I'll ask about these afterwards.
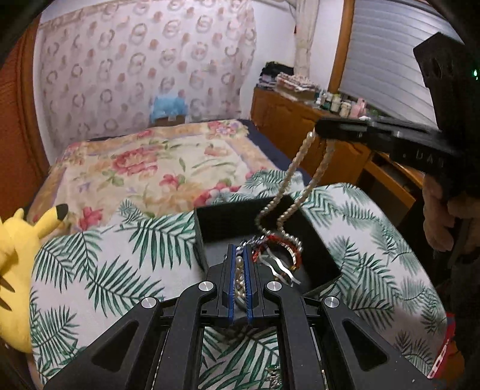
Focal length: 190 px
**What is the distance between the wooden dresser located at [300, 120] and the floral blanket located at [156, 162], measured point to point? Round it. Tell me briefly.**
Close to 4 ft.

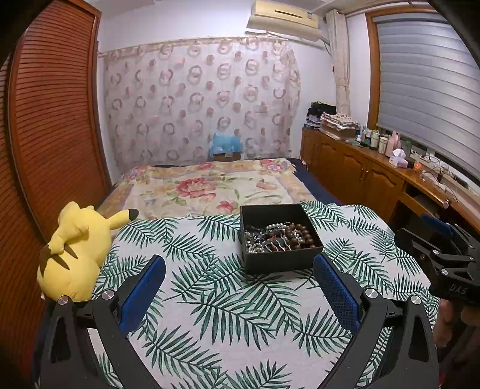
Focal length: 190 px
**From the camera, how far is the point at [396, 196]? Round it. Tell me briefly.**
Estimated at 3 ft.

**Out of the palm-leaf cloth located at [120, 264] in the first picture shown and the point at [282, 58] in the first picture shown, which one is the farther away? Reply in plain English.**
The point at [282, 58] in the first picture shown, by depth.

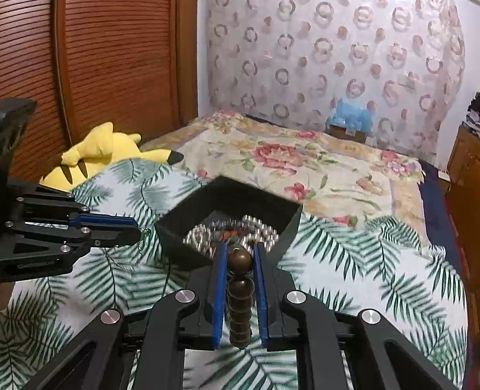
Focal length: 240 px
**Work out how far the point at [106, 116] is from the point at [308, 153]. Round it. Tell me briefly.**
Roughly 3 ft in a straight line.

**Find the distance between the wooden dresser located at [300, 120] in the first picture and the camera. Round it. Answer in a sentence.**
Its depth is about 5 ft.

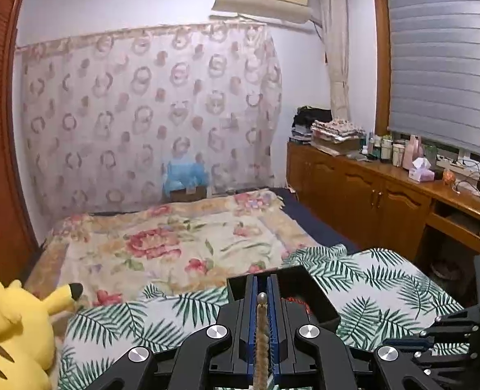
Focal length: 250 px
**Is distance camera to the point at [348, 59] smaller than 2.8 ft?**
No

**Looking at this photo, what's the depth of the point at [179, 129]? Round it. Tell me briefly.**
Around 7 ft.

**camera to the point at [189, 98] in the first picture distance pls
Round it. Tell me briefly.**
5 ft or so.

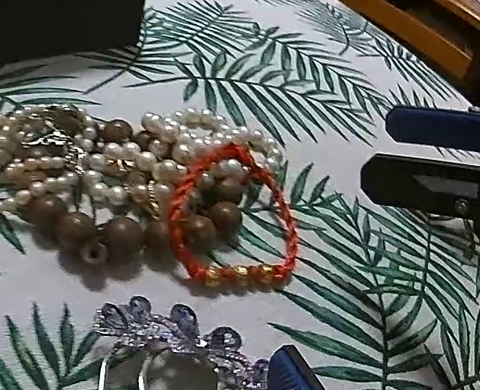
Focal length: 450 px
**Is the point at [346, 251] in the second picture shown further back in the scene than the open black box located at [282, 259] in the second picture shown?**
Yes

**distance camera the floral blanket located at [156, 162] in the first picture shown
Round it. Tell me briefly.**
3 ft or so.

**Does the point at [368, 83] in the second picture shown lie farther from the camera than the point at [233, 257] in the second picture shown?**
Yes

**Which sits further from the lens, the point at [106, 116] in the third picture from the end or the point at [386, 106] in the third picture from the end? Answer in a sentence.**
The point at [386, 106] in the third picture from the end is further away.

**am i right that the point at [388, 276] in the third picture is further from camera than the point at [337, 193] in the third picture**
No

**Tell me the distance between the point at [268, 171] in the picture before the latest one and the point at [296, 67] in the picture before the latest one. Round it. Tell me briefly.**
About 3 ft apart.

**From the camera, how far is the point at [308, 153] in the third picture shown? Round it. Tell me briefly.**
Depth: 4 ft.

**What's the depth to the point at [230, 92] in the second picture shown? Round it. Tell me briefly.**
Somewhere near 6 ft.

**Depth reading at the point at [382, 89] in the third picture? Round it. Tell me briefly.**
About 5 ft from the camera.

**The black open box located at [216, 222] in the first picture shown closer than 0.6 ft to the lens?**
No

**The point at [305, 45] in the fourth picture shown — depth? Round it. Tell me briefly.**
Close to 7 ft.

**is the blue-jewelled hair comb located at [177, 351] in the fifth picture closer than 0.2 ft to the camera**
No

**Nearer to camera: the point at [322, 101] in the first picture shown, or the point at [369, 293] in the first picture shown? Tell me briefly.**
Closer: the point at [369, 293] in the first picture shown

